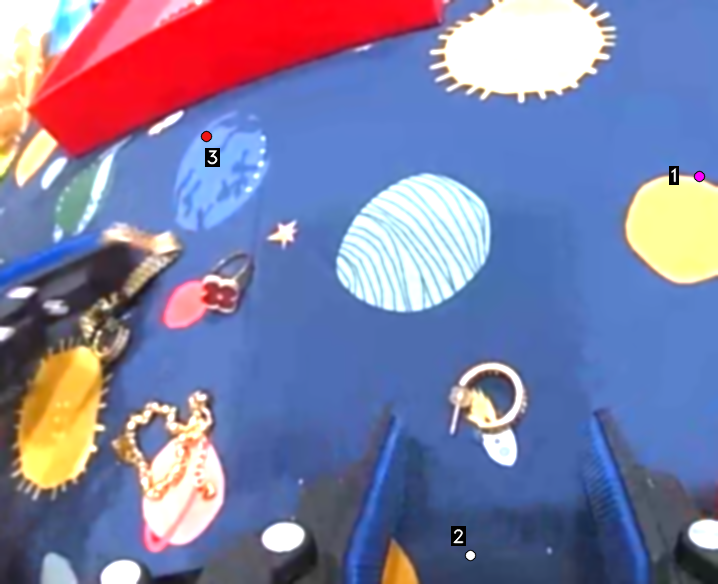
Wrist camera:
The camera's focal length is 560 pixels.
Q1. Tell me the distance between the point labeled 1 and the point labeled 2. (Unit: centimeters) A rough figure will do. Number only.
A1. 12

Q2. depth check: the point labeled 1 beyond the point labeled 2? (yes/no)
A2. Yes

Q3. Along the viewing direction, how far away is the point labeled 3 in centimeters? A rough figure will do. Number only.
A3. 24

